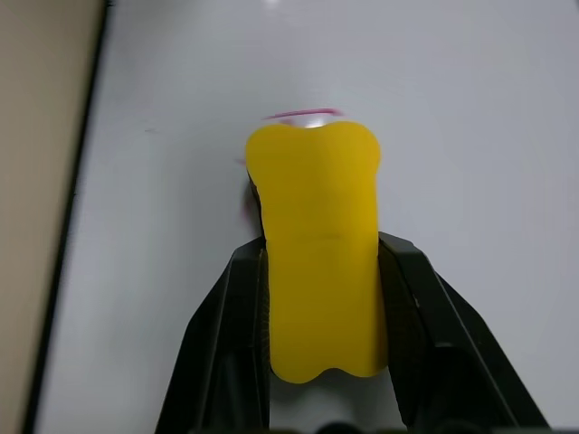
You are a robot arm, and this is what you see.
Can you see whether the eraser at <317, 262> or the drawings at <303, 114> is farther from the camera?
drawings
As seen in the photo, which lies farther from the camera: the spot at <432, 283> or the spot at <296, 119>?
spot at <296, 119>
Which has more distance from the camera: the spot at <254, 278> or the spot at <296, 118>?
spot at <296, 118>
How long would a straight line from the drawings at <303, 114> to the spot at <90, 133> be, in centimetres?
7.4
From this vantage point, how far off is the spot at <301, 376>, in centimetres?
8.2
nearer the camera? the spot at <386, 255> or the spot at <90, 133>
spot at <386, 255>
